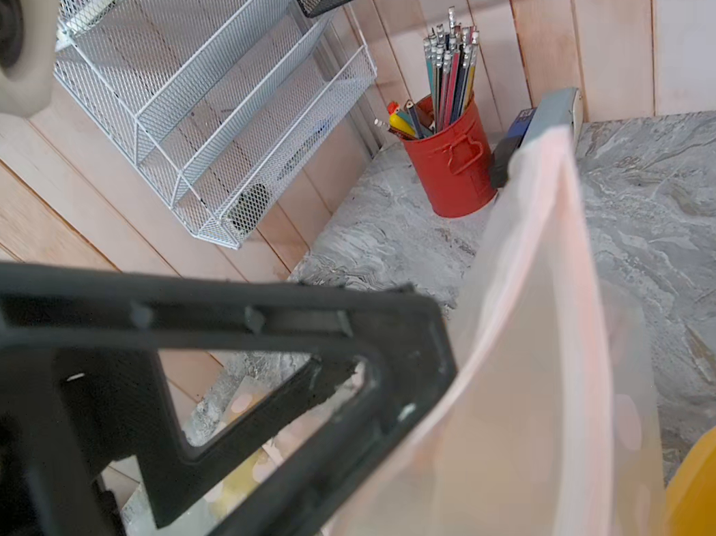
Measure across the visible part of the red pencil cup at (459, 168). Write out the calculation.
Actual span ≈ 10.7 cm
Edge pixels: (442, 131), (478, 209)
Span in the image = √((478 - 442)² + (209 - 131)²) = 86 px
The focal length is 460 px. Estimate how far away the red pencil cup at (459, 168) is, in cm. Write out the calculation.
Depth = focal length × actual span / span in the image = 460 × 10.7 / 86 = 57.2 cm
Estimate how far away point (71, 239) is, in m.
0.572
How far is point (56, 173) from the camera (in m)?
0.547
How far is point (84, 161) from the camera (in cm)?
56.4
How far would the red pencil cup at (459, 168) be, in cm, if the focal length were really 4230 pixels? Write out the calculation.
Depth = focal length × actual span / span in the image = 4230 × 10.7 / 86 = 526.3 cm
